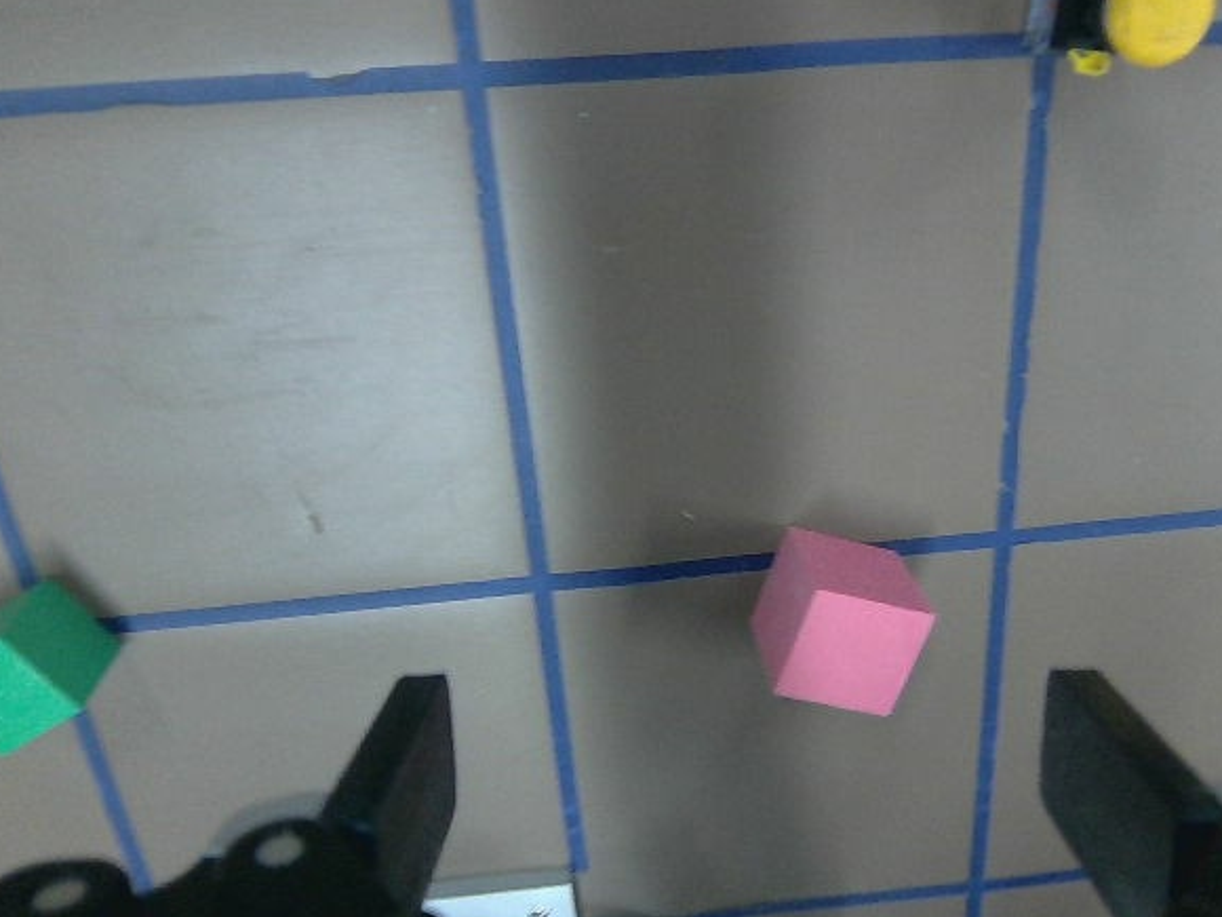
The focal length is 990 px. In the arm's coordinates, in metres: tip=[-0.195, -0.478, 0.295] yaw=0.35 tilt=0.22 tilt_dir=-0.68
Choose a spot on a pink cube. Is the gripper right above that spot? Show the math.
Pink cube: at (843, 620)
Going straight down, the gripper lands at: (636, 274)
Offset right in the image: about 0.083 m
Offset up in the image: about -0.149 m
Image right, in the arm's axes = (cos(yaw), sin(yaw)) = (cos(0.35), sin(0.35)) = (0.939, 0.343)
Image up, in the arm's axes = (-sin(yaw), cos(yaw)) = (-0.343, 0.939)
Move = offset right * image right + offset up * image up = 0.083 * (0.939, 0.343) + (-0.149) * (-0.343, 0.939) = (0.129, -0.111) m
New position = tip + move = (-0.195, -0.478) + (0.129, -0.111) = (-0.066, -0.589) m
Length of the move = sqrt(0.129^2 + (-0.111)^2) = 0.170 m
Lined up (within 0.02 m)? 0.170 >= 0.02, so no
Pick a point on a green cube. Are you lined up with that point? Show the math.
Green cube: at (49, 652)
Going straight down, the gripper lands at: (636, 274)
Offset right in the image: about -0.271 m
Offset up in the image: about -0.149 m
Image right, in the arm's axes = (cos(yaw), sin(yaw)) = (cos(0.35), sin(0.35)) = (0.939, 0.343)
Image up, in the arm's axes = (-sin(yaw), cos(yaw)) = (-0.343, 0.939)
Move = offset right * image right + offset up * image up = -0.271 * (0.939, 0.343) + (-0.149) * (-0.343, 0.939) = (-0.203, -0.233) m
New position = tip + move = (-0.195, -0.478) + (-0.203, -0.233) = (-0.398, -0.711) m
Length of the move = sqrt((-0.203)^2 + (-0.233)^2) = 0.309 m
Lined up (within 0.02 m)? 0.309 >= 0.02, so no
